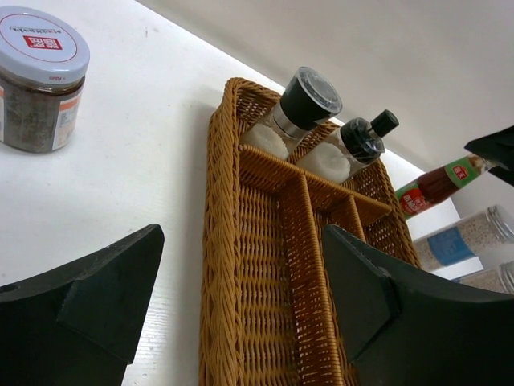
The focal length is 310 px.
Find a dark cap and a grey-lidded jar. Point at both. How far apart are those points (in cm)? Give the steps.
Dark cap: pixel (382, 125), depth ≈ 36.9 cm
Grey-lidded jar: pixel (309, 100), depth ≈ 30.8 cm
Offset across the image ≈ 9.8 cm
Depth offset = 36.9 - 30.8 = 6.1 cm
Total distance = sqrt(offset across the image^2 + depth offset^2) = sqrt(9.8^2 + 6.1^2) = 11.5 cm
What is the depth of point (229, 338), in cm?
21.7
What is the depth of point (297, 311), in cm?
31.5
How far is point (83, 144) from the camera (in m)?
0.297
